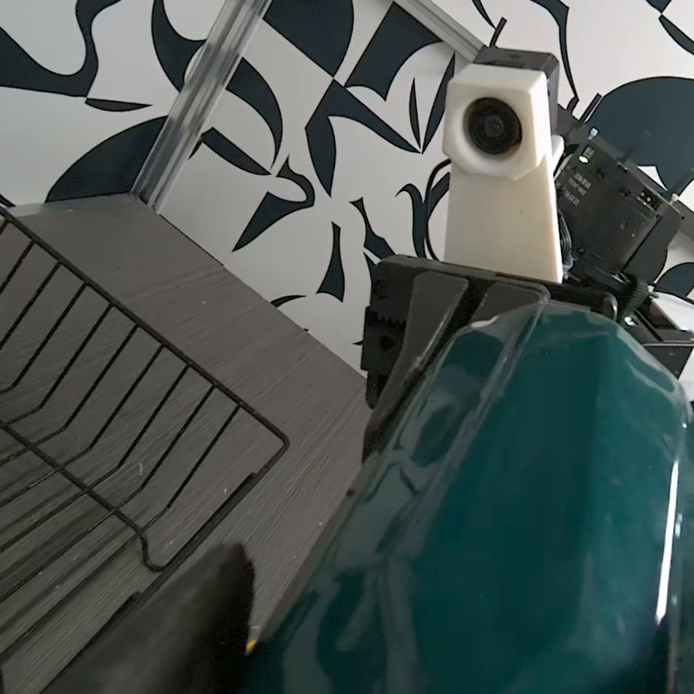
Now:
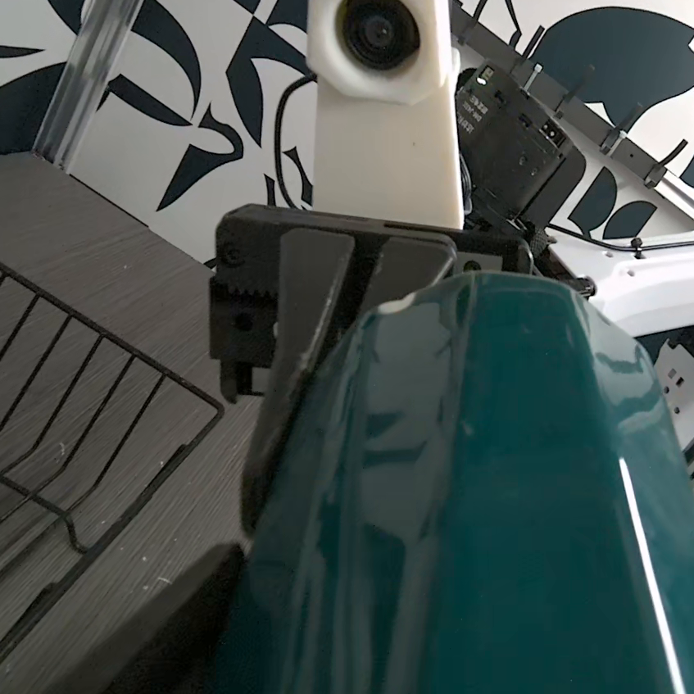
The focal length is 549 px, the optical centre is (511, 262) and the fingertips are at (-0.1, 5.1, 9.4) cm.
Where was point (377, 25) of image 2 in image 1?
[492, 122]
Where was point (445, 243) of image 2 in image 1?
[540, 291]
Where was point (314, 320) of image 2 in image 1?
[428, 336]
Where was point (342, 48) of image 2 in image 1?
[466, 139]
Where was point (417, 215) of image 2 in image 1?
[523, 269]
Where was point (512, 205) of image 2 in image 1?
[615, 262]
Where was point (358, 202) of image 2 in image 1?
[477, 256]
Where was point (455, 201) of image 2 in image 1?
[555, 257]
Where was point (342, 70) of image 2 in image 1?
[466, 154]
